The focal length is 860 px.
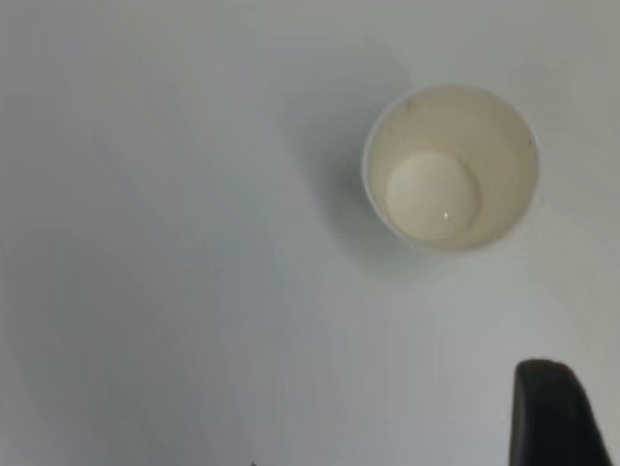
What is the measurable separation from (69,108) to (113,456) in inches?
8.65

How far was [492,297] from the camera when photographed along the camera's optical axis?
21.12 inches

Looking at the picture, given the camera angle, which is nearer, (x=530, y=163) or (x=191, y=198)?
(x=530, y=163)

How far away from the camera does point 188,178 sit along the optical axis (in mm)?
556

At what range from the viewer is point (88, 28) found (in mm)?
570

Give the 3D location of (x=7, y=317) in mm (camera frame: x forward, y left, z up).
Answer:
(554, 185, -52)

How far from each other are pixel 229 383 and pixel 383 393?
0.095 m

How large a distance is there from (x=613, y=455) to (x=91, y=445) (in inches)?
12.55

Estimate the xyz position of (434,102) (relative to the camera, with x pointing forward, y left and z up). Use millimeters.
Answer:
(489, -71, 75)

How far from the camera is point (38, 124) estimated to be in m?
0.565

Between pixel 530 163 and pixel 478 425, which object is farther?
pixel 478 425

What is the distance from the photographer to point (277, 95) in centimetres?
55.8

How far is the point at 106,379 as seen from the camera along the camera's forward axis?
1.791 feet

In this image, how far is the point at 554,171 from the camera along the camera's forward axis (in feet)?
1.779

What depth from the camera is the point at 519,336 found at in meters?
0.533

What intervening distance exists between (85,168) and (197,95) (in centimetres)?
8.4

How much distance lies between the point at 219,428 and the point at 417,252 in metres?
0.163

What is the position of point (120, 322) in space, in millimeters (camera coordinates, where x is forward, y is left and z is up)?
(549, 117, -56)

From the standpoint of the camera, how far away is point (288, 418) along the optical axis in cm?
53.7

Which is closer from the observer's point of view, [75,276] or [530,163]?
[530,163]

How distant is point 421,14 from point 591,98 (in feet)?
0.400
